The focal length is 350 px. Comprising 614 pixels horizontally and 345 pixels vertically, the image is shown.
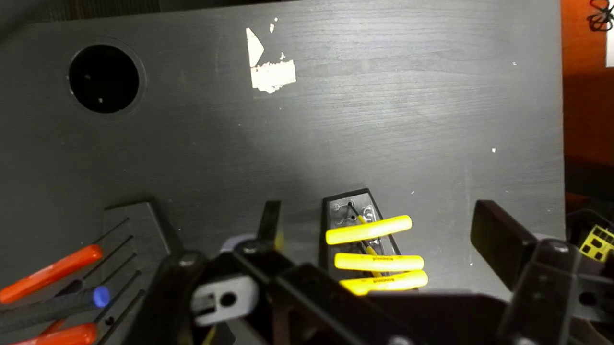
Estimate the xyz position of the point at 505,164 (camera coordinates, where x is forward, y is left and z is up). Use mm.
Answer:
(438, -244, 11)

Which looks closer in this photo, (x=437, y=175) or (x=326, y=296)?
(x=326, y=296)

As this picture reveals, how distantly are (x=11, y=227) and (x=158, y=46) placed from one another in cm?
25.6

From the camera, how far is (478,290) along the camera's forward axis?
462 mm

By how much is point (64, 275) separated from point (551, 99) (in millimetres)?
524

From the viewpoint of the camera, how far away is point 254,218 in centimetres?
41.6

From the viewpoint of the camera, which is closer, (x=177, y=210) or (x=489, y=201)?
(x=489, y=201)

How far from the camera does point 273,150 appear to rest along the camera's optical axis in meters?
0.408

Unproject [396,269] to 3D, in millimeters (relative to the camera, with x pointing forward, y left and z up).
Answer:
(318, -78, -87)

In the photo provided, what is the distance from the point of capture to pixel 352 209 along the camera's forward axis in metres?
0.411

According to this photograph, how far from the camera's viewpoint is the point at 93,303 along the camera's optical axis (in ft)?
0.754

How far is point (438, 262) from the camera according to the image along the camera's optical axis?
449 millimetres

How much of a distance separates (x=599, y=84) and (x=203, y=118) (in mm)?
1475

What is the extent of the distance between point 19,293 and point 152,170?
0.189 metres

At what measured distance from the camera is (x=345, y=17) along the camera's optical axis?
1.304 ft

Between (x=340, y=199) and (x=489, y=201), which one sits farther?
(x=340, y=199)

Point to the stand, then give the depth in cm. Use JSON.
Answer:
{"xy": [341, 203], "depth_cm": 41.5}

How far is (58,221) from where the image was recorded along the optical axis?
391 millimetres
